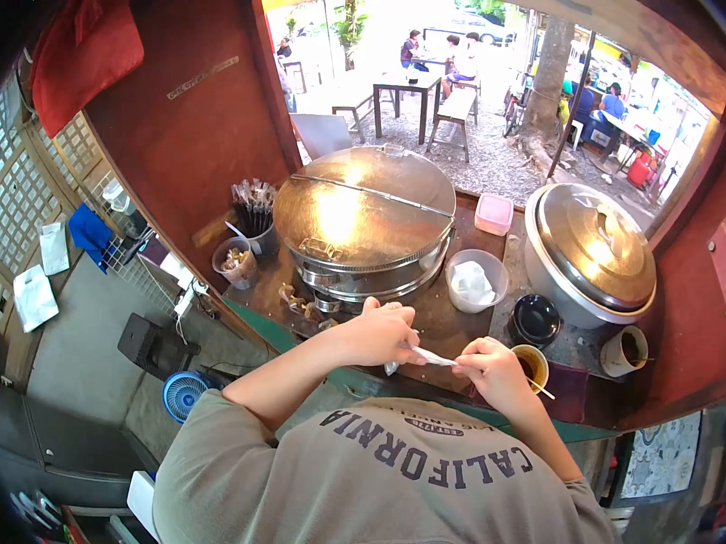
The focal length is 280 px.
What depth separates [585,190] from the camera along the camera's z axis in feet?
1.871

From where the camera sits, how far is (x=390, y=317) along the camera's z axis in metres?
0.367

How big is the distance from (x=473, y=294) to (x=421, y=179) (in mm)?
293

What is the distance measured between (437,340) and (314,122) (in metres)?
0.689

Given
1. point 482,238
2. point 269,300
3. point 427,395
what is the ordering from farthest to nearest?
point 482,238, point 269,300, point 427,395

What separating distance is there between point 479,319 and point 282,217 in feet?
1.653

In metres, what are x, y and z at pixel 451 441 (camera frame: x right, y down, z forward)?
(0.090, 0.177, 0.241)

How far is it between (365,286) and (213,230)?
421 mm

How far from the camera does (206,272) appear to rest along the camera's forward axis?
65.6 cm

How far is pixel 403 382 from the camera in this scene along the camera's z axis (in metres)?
0.590

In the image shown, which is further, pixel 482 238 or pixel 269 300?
pixel 482 238

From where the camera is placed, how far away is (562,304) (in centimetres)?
51.7

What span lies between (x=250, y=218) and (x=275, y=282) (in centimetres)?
19.3

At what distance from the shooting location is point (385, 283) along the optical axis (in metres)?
0.619

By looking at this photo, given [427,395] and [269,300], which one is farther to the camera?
[269,300]

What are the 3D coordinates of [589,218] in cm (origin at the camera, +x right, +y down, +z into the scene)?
(54.1, -13.9, 50.2)

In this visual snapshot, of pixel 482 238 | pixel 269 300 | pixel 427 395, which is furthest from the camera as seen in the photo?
pixel 482 238

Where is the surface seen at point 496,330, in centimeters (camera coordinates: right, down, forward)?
(30.8, 13.5, 58.6)

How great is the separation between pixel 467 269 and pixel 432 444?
0.486 meters

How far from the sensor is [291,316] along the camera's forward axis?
661mm

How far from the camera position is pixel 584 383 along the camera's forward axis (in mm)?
470

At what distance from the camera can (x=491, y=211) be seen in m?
0.725
